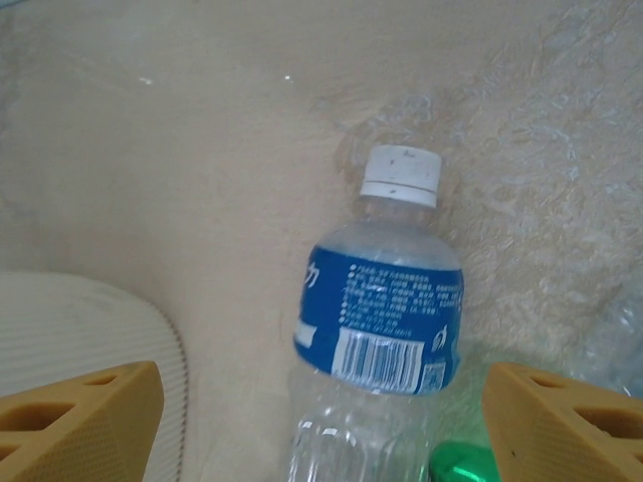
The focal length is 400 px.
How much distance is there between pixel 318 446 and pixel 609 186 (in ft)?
0.512

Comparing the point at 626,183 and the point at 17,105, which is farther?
the point at 17,105

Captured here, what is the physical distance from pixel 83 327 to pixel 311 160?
0.151 meters

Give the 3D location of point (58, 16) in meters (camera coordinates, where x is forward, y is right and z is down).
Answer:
(0.344, -0.228, -0.194)

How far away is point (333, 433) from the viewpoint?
0.150 metres

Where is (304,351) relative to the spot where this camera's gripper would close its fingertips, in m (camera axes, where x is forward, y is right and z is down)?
(0.058, -0.006, 0.010)

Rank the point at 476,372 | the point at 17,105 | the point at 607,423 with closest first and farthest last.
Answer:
the point at 607,423
the point at 476,372
the point at 17,105

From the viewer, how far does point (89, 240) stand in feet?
1.004

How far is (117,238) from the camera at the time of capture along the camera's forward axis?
0.958 ft

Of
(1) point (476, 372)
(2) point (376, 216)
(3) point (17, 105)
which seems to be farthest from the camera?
(3) point (17, 105)

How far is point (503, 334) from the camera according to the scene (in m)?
0.174

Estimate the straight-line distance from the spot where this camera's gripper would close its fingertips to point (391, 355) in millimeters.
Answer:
50

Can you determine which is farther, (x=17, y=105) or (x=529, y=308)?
(x=17, y=105)

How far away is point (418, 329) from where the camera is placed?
0.448ft

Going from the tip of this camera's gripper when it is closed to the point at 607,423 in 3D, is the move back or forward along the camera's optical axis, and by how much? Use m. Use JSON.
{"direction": "back", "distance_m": 0.023}

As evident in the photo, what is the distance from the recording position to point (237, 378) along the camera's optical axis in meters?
0.236

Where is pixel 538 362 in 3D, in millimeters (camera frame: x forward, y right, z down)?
(167, 93, 53)

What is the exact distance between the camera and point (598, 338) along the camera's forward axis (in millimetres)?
159

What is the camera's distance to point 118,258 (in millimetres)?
290

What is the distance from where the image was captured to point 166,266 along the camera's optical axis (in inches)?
10.53

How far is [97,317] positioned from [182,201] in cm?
8.8

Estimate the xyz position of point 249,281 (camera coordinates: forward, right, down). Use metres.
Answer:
(0.236, -0.041, 0.026)

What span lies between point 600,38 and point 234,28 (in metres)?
0.200

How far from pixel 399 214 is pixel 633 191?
0.313ft

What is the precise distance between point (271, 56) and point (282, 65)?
0.035 feet

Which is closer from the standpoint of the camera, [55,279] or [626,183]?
[626,183]

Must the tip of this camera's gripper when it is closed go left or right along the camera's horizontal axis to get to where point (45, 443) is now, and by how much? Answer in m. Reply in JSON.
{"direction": "left", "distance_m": 0.042}
